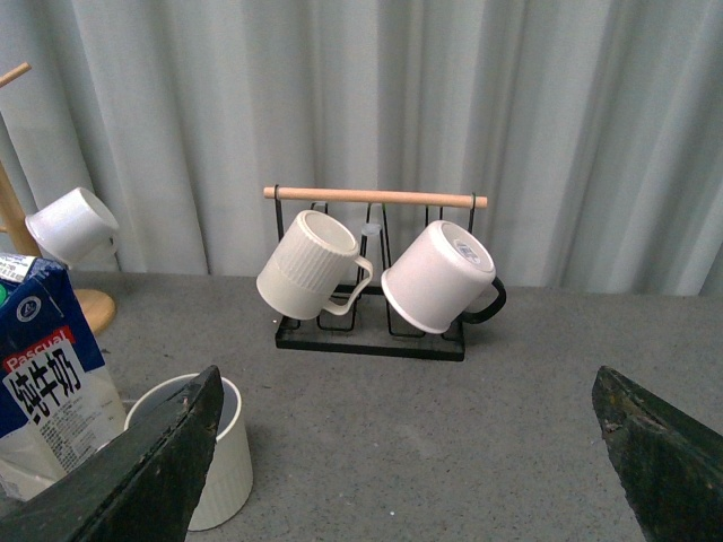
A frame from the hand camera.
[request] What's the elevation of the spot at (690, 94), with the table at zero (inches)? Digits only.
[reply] 10.8
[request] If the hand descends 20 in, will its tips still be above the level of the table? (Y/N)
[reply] N
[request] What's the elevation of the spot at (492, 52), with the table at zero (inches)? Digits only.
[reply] 12.4
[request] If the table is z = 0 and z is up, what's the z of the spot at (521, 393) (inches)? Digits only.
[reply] 0.0
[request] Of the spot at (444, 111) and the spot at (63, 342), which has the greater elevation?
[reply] spot at (444, 111)
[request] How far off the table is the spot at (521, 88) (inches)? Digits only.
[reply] 10.7
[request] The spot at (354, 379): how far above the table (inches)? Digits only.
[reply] 0.0
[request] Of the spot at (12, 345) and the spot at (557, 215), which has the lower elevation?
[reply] spot at (557, 215)
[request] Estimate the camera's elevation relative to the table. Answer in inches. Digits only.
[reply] 13.7
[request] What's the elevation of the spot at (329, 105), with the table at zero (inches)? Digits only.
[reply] 9.8
